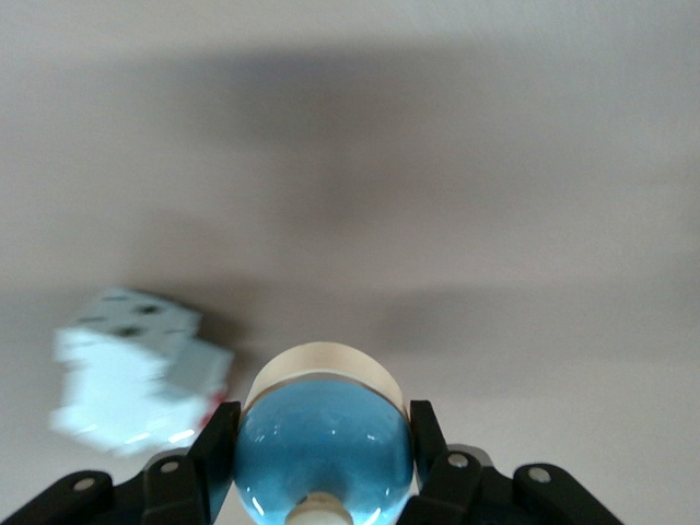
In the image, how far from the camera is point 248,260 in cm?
19.2

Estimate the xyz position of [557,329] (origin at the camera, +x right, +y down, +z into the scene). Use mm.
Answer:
(92, 29, 189)

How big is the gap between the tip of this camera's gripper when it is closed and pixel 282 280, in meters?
0.06

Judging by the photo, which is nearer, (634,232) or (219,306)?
(634,232)

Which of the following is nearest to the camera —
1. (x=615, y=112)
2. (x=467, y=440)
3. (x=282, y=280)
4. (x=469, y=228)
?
(x=615, y=112)

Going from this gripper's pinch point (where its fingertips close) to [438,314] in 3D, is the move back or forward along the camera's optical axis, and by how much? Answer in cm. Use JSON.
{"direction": "forward", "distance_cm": 2.9}

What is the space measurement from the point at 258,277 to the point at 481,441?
14.9 cm

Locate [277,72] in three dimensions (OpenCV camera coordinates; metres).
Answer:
(-0.027, -0.069, 0.152)

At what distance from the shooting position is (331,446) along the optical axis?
0.377 feet

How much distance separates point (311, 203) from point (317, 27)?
0.211 feet

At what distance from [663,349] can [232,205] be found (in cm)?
20.1

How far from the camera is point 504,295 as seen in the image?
0.605ft

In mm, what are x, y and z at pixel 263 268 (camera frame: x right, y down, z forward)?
(-41, 2, 193)

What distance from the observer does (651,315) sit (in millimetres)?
180

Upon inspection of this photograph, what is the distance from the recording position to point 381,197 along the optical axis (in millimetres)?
170

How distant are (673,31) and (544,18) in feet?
0.13

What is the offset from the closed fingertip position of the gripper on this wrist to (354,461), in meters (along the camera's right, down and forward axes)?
(0.011, -0.006, -0.049)

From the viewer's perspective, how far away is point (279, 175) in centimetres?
17.1

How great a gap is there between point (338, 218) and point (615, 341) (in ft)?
0.45

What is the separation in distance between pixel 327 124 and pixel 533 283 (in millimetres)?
108

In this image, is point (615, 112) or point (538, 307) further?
point (538, 307)

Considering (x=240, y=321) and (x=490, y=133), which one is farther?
(x=240, y=321)

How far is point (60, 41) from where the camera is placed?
15.5cm

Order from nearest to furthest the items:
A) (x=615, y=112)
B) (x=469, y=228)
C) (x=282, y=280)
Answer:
(x=615, y=112) < (x=469, y=228) < (x=282, y=280)

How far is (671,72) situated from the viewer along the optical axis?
13.7cm

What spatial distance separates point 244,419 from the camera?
13.3 centimetres

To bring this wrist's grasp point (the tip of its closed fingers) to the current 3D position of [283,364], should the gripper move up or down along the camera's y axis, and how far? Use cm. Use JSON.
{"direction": "up", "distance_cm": 2.7}
